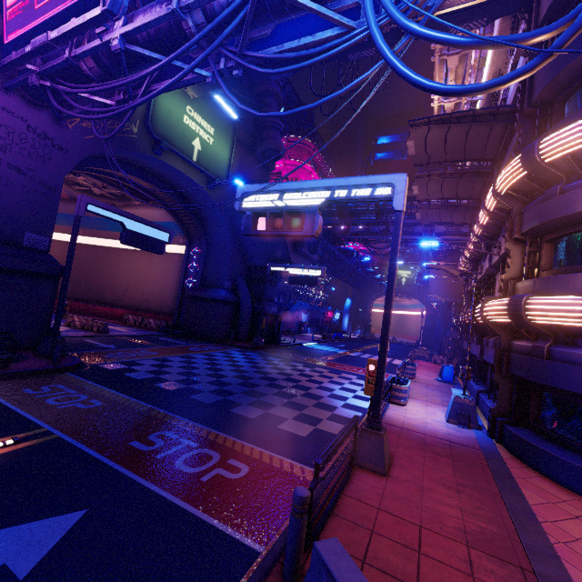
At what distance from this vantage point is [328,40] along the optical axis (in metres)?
7.89

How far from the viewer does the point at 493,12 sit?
11062 mm

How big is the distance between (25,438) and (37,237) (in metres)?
11.0

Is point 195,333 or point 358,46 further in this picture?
point 195,333

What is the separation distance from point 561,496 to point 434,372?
18.4 meters

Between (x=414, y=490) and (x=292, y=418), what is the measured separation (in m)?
4.43

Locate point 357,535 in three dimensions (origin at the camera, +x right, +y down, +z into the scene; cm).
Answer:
(106, 386, 461)

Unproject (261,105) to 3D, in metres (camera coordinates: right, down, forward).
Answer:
(-2.57, -16.10, 25.31)

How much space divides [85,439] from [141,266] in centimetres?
2710

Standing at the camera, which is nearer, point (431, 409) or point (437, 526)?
point (437, 526)

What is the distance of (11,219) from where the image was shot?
12648mm

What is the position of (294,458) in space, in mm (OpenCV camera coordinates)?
(78, 4097, 7105)

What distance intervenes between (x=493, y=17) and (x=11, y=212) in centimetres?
2123

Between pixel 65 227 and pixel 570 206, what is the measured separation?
40.4 m

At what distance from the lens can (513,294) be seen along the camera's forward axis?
9.88m

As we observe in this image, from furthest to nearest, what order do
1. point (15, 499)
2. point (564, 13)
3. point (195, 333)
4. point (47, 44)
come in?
point (195, 333) > point (564, 13) > point (47, 44) > point (15, 499)

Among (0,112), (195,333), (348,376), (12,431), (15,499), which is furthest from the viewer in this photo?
(195,333)

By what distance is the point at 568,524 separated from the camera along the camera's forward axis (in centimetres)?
568

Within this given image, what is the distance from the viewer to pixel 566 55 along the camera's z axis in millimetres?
8742

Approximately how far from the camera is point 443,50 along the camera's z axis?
2172 centimetres

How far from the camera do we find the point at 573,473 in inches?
277

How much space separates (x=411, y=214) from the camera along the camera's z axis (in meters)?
35.4

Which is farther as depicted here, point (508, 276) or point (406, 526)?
point (508, 276)
